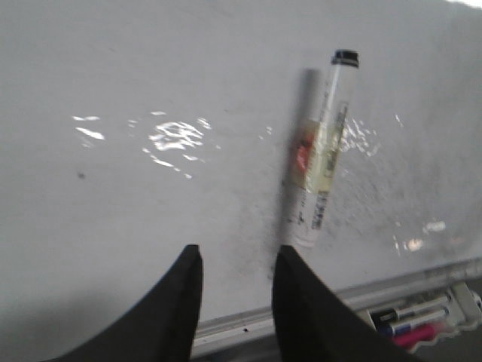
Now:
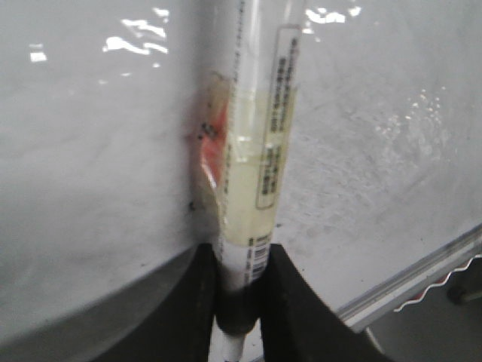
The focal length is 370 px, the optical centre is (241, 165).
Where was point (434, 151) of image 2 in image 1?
[413, 194]
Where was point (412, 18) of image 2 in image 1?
[399, 114]
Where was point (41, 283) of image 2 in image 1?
[218, 199]
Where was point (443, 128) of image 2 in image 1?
[419, 181]
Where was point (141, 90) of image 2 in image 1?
[277, 122]
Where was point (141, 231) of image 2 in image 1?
[261, 189]
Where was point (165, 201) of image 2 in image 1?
[273, 176]
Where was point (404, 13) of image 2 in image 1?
[394, 111]
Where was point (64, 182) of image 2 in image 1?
[240, 154]
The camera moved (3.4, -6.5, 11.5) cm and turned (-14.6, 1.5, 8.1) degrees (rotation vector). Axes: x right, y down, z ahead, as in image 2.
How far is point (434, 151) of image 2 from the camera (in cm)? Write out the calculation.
In image 1: (413, 194)
Lens distortion: small
Without the rotation = (413, 194) rotated by (14.6, -1.5, -8.1) degrees = (400, 75)
Disparity in y = 75 - 151 = -76 px
Pixels from centre = 75 - 165 = -90 px
Depth = (focal length * move down - pixels from centre * move ahead) / disparity = (370 * (-6.5) - (-90) * 11.5) / (-76) = (-2405 - (-1035)) / (-76) = -1370 / (-76) = 18.0 cm
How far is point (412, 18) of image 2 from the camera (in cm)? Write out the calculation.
In image 1: (399, 114)
Lens distortion: small
Without the rotation = (399, 114) rotated by (14.6, -1.5, -8.1) degrees = (383, -10)
Disparity in x = 383 - 412 = -29 px
Pixels from centre = 383 - 241 = 142 px
Depth = (focal length * move right - pixels from centre * move ahead) / disparity = (370 * 3.4 - 142 * 11.5) / (-29) = (1258 - 1633) / (-29) = -375 / (-29) = 12.9 cm
